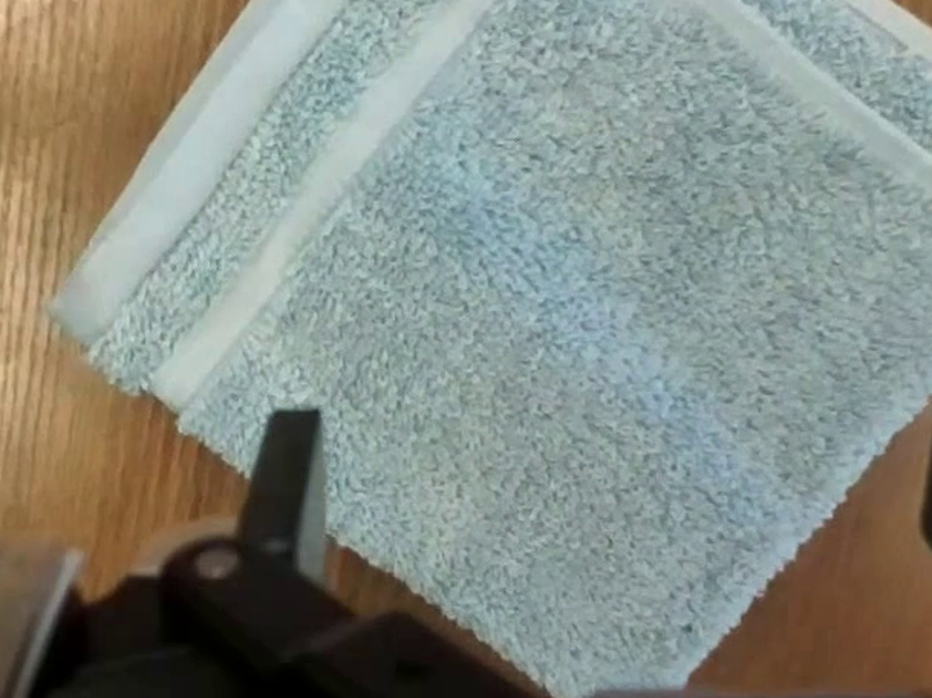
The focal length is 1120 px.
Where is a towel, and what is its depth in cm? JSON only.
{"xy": [638, 287], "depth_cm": 27.6}
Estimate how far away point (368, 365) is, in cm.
27.1
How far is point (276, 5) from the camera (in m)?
0.254
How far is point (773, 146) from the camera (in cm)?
27.3
